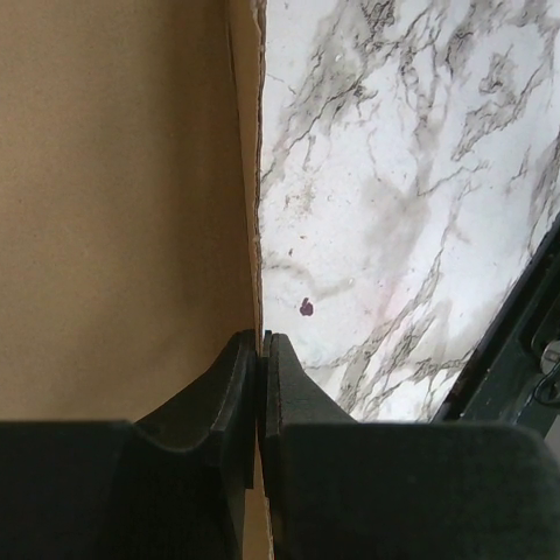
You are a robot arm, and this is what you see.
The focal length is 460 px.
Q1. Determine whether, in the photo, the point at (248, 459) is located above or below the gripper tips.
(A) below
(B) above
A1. (A) below

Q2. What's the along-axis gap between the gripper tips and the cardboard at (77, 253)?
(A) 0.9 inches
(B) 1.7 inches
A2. (A) 0.9 inches

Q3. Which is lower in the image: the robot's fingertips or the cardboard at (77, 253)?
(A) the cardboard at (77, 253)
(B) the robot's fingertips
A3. (B) the robot's fingertips

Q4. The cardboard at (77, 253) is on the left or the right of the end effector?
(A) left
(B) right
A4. (A) left

